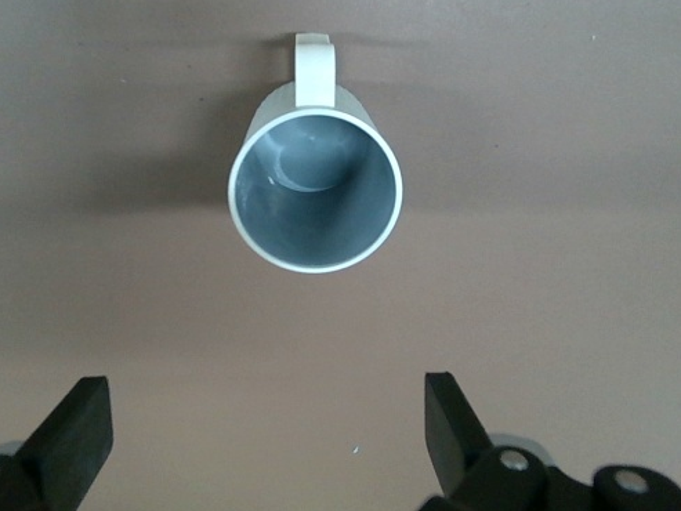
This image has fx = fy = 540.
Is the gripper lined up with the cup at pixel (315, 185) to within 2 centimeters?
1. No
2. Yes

1

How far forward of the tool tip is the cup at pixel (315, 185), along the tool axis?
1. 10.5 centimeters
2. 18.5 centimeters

2

